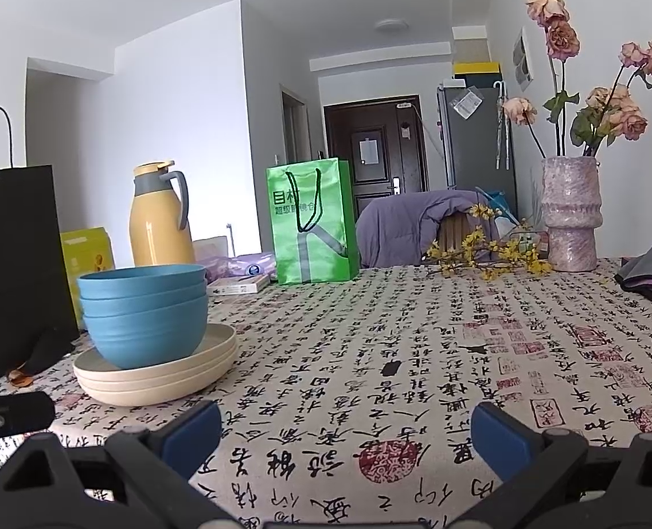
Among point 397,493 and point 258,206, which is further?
point 258,206

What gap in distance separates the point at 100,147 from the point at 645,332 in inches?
168.03

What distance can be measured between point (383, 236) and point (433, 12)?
3181mm

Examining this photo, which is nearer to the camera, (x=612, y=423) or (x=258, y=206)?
(x=612, y=423)

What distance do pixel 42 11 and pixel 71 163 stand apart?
1711 millimetres

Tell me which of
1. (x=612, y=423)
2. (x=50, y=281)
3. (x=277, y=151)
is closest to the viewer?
(x=612, y=423)

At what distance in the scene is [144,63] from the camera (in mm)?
3352

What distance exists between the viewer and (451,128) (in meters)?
3.317

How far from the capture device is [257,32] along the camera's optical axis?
11.122 ft

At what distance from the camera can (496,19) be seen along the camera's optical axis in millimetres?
2892

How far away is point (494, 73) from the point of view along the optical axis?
10.451 ft

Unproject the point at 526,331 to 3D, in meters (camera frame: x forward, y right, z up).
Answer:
(0.492, 0.253, -0.081)

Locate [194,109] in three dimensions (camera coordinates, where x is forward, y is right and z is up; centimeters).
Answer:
(328.7, -109.7, 130.4)

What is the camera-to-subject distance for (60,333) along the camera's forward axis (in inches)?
25.23

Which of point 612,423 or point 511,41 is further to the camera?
point 511,41

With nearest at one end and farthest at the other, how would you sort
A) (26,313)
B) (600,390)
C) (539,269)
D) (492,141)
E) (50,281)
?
(600,390) → (26,313) → (50,281) → (539,269) → (492,141)

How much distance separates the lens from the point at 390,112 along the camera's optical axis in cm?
515.5

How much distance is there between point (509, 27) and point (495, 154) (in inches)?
42.79

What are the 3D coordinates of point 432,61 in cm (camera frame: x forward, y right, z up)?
(480.1, 128.1, 257.8)

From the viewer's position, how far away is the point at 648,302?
0.508 metres

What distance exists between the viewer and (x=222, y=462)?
0.994 feet

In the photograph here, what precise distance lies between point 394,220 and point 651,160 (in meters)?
0.950

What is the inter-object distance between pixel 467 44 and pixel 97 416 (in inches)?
172.81
